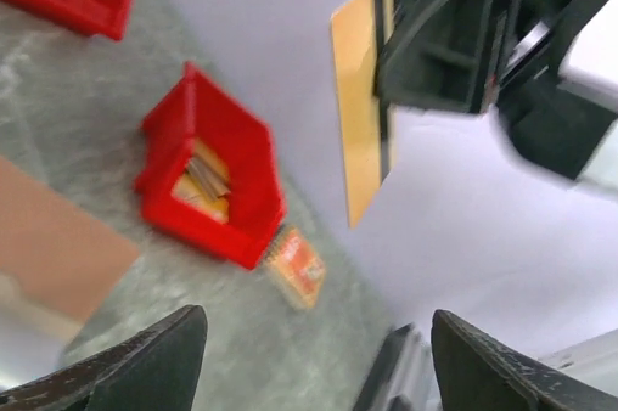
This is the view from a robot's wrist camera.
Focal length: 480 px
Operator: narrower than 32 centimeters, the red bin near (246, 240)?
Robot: Yep
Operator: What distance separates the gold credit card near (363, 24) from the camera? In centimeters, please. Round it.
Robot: 17 centimeters
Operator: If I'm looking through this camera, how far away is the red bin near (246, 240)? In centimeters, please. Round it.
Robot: 45 centimeters
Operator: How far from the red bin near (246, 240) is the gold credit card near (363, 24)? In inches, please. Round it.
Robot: 12 inches
